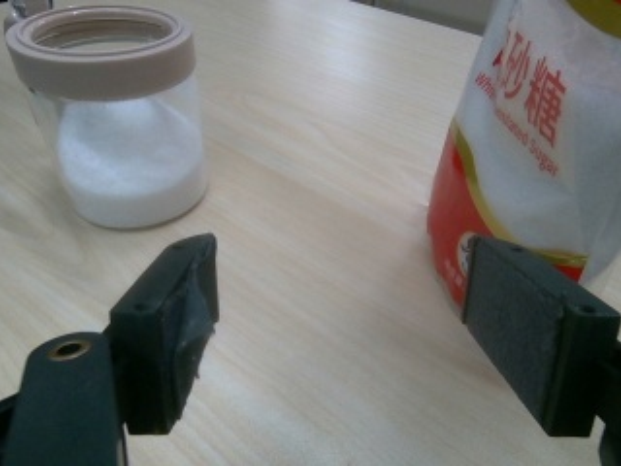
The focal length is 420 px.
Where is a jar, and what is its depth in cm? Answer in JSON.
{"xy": [119, 117], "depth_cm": 18.6}
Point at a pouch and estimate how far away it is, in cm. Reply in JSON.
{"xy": [561, 136], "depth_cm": 12.2}
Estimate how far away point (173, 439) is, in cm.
15.2
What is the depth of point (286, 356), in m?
0.18
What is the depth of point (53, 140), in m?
0.20
